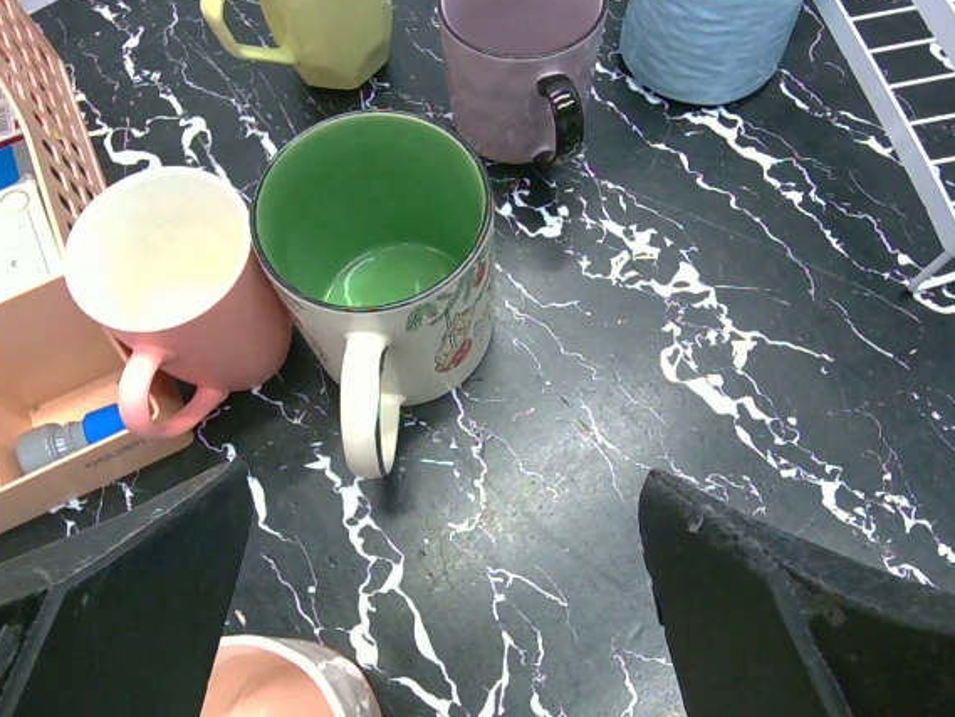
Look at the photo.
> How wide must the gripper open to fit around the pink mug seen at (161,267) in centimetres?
6.7 centimetres
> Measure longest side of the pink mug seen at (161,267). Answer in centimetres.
11.4 centimetres
